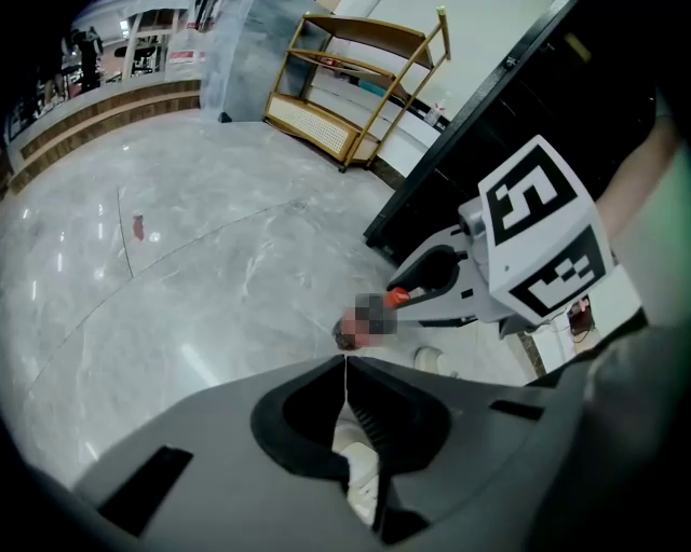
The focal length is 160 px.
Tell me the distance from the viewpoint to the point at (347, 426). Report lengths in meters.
0.215 m

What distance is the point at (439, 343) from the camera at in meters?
0.431 m

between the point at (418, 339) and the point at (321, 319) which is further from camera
the point at (418, 339)

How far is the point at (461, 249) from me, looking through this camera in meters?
0.133 m

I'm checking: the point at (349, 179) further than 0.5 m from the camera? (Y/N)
Y

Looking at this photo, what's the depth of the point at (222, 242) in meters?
0.293 m

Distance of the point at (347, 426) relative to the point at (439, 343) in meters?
0.359 m

